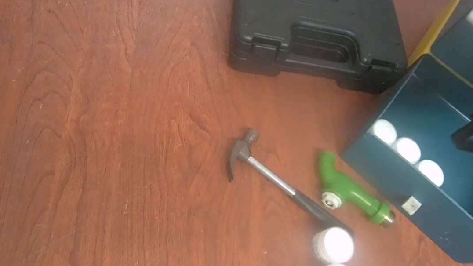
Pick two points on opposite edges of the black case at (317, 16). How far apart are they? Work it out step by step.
Actual size ~ 22.1 cm
Edge pixels: (235, 2), (399, 30)
Apparent size = sqrt((399 - 235)**2 + (30 - 2)**2) = 166 px
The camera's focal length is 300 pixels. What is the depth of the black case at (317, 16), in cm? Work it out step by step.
Distance = focal length * actual size / apparent size = 300 * 22.1 / 166 = 39.9 cm
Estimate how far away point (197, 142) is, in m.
0.359
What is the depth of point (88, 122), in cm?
34.8
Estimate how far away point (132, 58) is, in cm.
39.2
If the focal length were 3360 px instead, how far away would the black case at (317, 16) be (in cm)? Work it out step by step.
Distance = focal length * actual size / apparent size = 3360 * 22.1 / 166 = 447.3 cm
